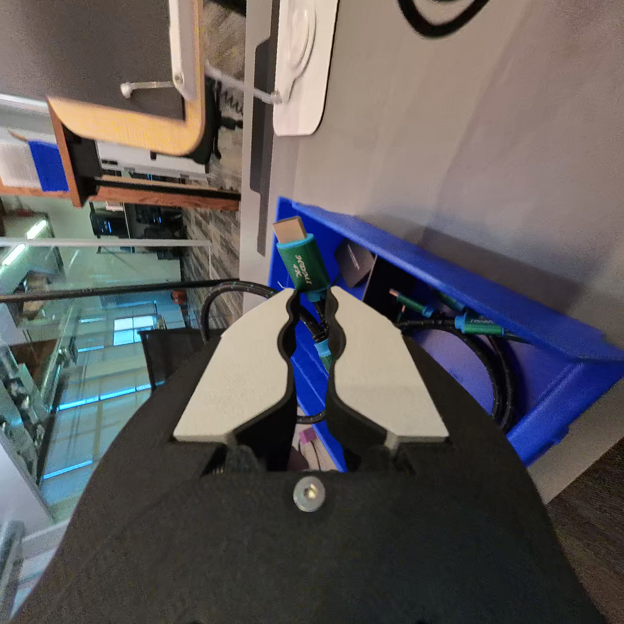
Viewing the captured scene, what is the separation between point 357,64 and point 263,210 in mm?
328

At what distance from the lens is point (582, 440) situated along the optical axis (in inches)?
7.07

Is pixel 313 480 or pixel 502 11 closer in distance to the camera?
pixel 313 480

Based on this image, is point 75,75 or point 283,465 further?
point 75,75

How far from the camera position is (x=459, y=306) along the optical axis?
22.7cm

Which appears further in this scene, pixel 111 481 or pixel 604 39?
pixel 604 39

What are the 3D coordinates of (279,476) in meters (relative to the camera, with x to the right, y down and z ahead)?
(-0.006, 0.032, 0.051)

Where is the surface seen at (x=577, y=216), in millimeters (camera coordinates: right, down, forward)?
(170, -61, 167)

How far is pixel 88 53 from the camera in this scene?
1.065 ft

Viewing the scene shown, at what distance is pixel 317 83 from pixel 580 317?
1.343 feet

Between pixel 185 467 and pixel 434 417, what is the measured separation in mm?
60

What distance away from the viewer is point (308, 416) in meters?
0.186

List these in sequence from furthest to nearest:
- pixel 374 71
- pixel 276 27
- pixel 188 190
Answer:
pixel 188 190, pixel 276 27, pixel 374 71

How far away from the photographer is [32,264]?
13.334 feet

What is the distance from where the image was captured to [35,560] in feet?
11.093

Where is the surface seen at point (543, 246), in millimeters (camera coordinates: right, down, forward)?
(162, -46, 183)

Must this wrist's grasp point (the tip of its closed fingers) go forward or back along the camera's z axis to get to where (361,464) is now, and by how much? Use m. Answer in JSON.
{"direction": "back", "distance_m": 0.086}

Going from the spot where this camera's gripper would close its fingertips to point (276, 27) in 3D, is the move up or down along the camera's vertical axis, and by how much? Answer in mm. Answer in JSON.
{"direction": "up", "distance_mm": 467}

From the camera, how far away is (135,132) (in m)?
0.357

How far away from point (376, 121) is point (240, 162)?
271.5cm

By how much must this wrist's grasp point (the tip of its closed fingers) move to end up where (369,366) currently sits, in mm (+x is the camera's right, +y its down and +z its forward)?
(18, 27, -61)

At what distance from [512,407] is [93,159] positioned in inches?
73.85

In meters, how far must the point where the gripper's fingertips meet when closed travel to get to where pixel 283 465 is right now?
0.256

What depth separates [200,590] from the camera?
1.52 inches

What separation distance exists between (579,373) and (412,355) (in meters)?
0.120

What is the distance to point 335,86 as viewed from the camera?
33.7 centimetres

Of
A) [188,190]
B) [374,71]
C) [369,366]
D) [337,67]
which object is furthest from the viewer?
[188,190]
